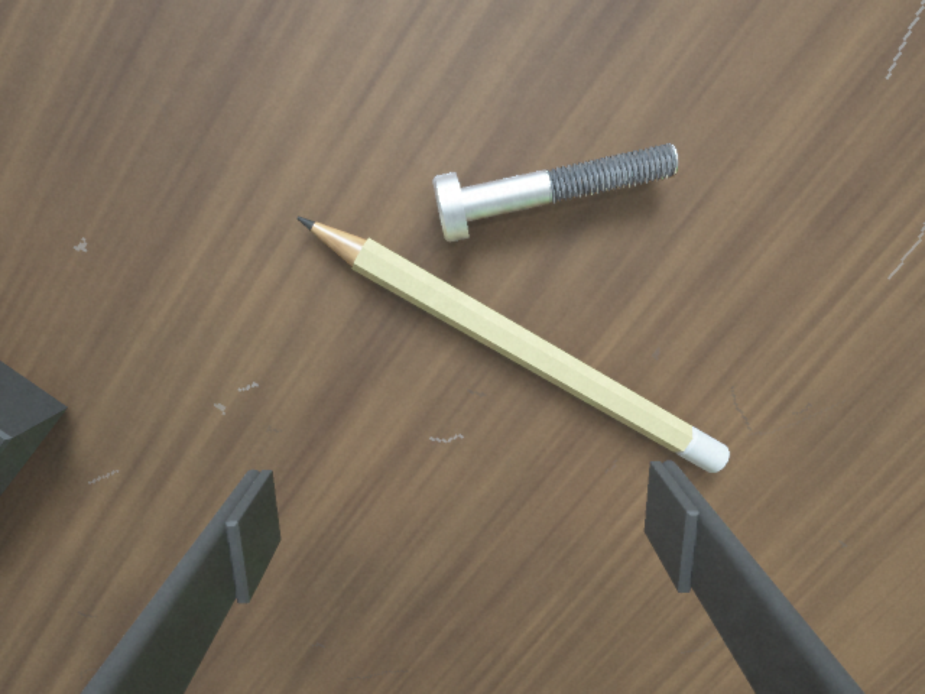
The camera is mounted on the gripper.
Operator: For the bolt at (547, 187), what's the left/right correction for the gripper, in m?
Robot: Just about 0.02m right.
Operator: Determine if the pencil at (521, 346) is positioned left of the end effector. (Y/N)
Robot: N
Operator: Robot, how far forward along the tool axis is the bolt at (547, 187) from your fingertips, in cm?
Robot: Estimated 3cm.
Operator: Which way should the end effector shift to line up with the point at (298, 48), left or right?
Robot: From what I can see, left.
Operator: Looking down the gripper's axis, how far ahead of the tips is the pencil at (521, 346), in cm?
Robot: Around 4cm forward.
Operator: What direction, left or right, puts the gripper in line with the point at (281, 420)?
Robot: Left, no doubt.
